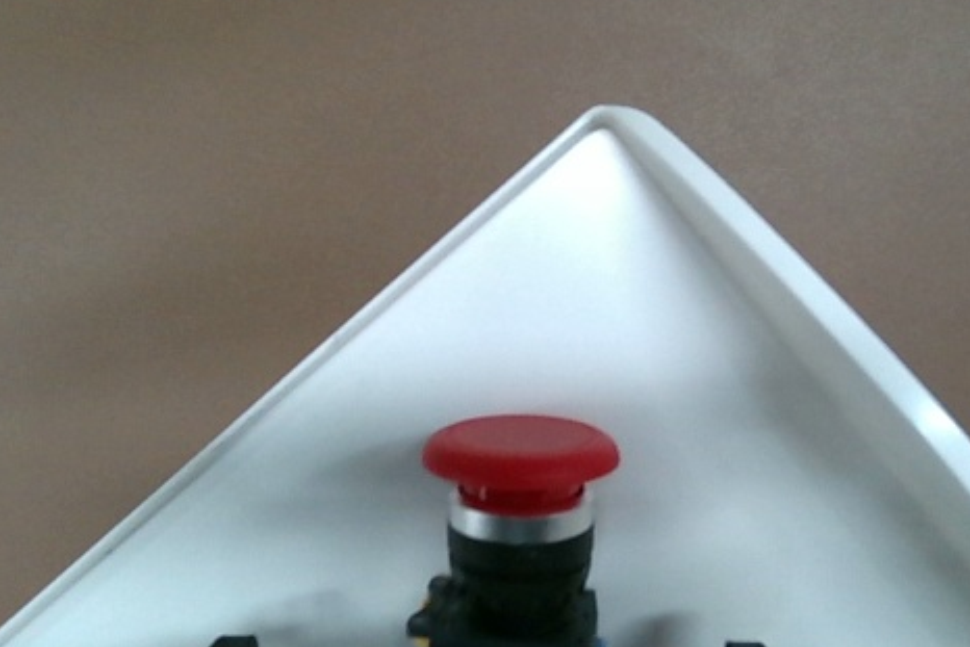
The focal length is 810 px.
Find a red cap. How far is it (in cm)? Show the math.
Pixel: (517, 462)
Edges: (425, 464), (617, 464)
Apparent size = 617 - 425 = 192 px
Real size ≈ 3.9 cm
Distance = focal length × real size / apparent size = 810 × 3.9 / 192 = 16.5 cm
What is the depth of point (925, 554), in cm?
19.0
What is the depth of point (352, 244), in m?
0.32
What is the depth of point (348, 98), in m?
0.32
